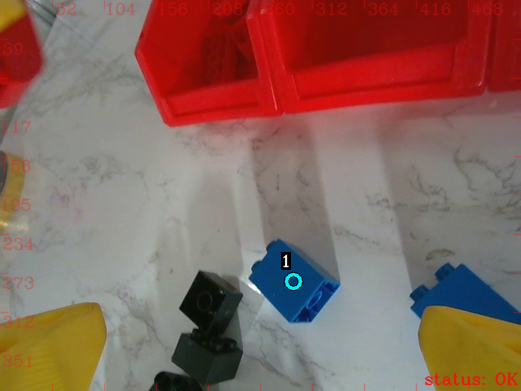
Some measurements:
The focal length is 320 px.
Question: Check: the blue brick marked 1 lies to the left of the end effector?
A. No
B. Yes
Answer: A. No

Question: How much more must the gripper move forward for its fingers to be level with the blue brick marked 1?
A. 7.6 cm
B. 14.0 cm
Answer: A. 7.6 cm

